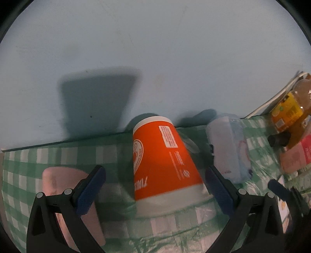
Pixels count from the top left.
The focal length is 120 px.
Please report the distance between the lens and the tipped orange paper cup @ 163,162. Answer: About 11.3 centimetres
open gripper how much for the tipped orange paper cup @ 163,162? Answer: About 6.7 centimetres
